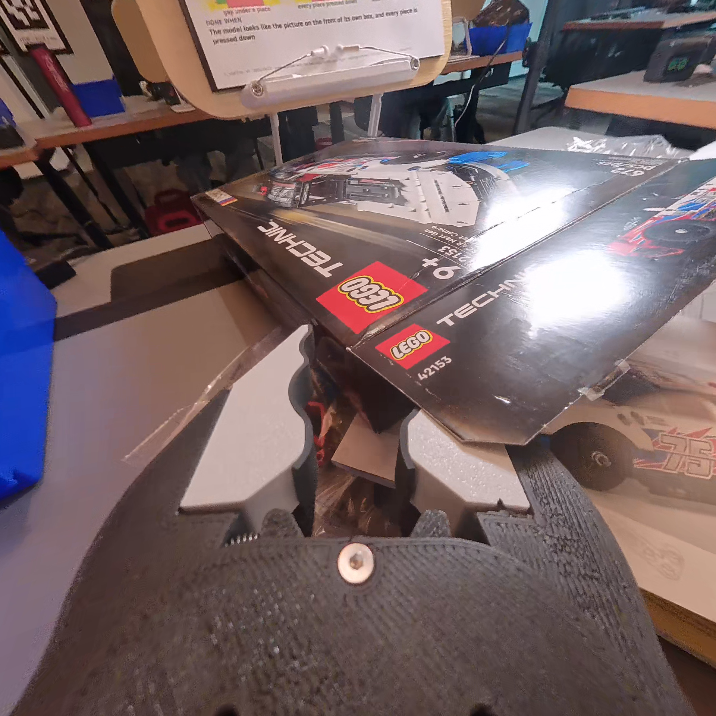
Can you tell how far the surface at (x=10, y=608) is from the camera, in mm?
166 millimeters.
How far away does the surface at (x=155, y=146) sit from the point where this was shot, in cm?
125.1 centimeters.
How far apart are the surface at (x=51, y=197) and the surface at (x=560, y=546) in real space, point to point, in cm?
410.8 centimeters.
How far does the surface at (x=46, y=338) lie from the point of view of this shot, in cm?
30.3 centimeters.
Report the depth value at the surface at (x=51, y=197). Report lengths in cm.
269.3 centimeters.
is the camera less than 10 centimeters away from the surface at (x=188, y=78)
No.
